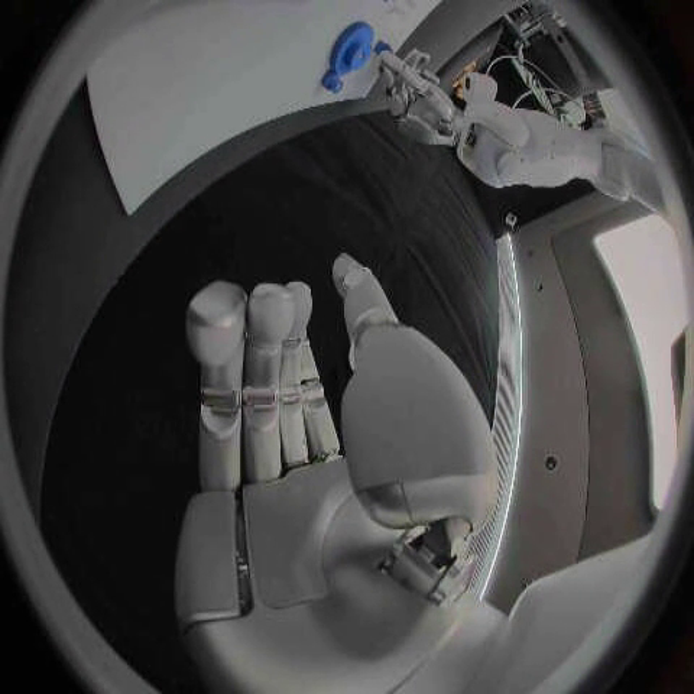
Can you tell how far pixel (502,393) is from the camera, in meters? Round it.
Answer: Approximately 1.25 meters.
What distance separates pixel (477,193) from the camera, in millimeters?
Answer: Pixel (477,193) sits about 1838 millimeters away.
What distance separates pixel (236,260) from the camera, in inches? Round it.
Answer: It's roughly 19 inches from the lens.
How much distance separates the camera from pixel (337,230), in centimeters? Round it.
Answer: I'd say 67 centimeters.
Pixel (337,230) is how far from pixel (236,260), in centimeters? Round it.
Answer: ~37 centimeters
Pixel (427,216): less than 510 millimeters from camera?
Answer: No.
